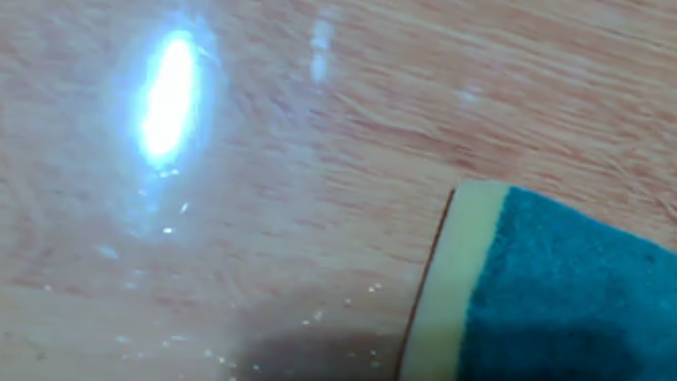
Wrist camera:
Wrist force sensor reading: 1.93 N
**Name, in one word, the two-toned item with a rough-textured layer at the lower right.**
Sponge

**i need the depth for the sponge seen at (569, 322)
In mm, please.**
220 mm

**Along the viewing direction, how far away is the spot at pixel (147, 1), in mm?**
238 mm

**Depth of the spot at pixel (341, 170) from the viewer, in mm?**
242 mm

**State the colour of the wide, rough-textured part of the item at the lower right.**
It is teal blue.

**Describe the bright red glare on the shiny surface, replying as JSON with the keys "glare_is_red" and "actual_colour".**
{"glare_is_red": false, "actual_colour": "white with a bluish edge"}

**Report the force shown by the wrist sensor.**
The wrist force sensor reads 1.93 N.

